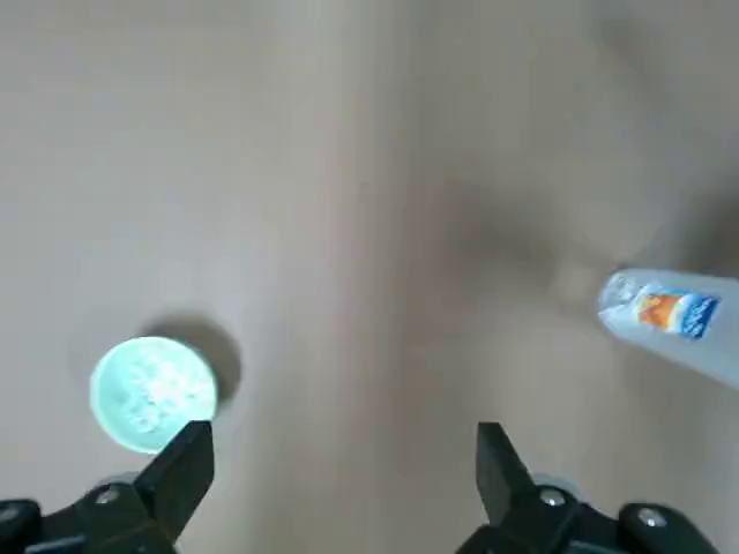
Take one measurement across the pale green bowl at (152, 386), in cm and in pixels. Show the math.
True size: about 12.8 cm
Edge pixels: (100, 422), (202, 358)
Size in the image = sqrt((202 - 100)^2 + (422 - 358)^2) = 120 px
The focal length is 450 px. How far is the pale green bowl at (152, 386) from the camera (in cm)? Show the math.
Distance = focal length * true size / size in the image = 450 * 12.8 / 120 = 48.0 cm
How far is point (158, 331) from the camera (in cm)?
54.3
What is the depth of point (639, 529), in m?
0.086
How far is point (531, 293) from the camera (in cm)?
55.1
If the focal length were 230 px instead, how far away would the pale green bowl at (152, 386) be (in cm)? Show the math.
Distance = focal length * true size / size in the image = 230 * 12.8 / 120 = 24.5 cm
